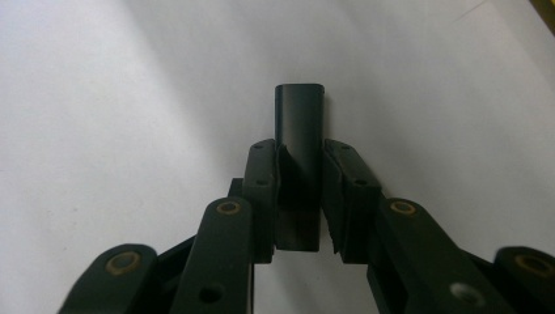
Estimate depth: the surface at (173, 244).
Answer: 112 mm, roughly.
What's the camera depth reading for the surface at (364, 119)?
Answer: Roughly 116 mm from the viewpoint.
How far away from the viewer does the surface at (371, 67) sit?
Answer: 118 mm or so.
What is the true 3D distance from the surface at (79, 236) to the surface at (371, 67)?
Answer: Around 136 mm.
